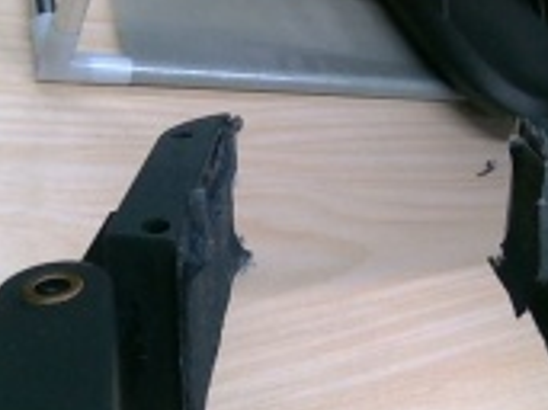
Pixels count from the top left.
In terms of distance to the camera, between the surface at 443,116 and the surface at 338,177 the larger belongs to the surface at 443,116.
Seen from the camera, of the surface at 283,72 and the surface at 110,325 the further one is the surface at 283,72.
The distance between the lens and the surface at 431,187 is 32.5cm.
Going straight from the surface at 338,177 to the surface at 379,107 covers 5.7cm.
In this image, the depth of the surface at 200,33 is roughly 30.6cm.
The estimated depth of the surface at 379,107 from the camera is 34.0cm.
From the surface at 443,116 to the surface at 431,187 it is 5.2cm.
